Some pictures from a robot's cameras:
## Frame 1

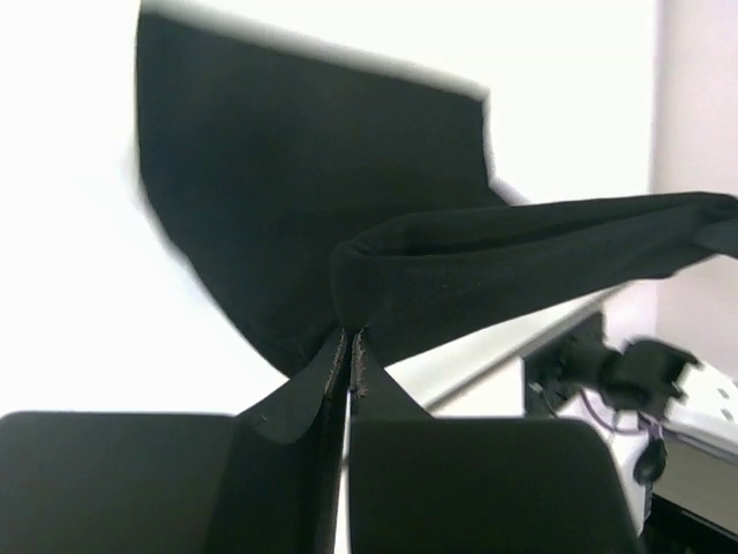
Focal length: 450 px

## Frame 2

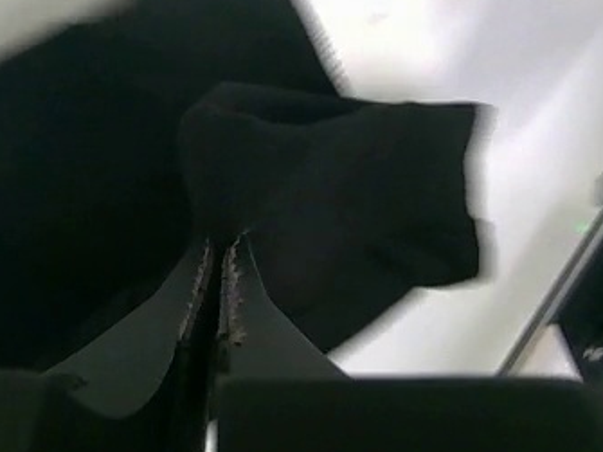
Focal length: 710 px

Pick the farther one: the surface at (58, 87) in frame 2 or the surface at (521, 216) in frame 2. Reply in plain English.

Farther: the surface at (521, 216) in frame 2

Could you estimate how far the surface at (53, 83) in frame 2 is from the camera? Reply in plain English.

0.262 metres, roughly.

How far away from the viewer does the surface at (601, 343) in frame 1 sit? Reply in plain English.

Its depth is about 0.681 metres.

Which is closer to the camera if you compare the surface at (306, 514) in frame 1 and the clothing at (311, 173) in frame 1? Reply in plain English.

The surface at (306, 514) in frame 1, it seems.

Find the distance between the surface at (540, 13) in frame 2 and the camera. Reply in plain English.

0.469 metres or so.

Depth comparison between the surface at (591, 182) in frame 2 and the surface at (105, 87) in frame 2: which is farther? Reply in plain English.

The surface at (591, 182) in frame 2 is further.

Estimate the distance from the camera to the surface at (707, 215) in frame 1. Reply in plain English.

The surface at (707, 215) in frame 1 sits about 0.279 metres away.

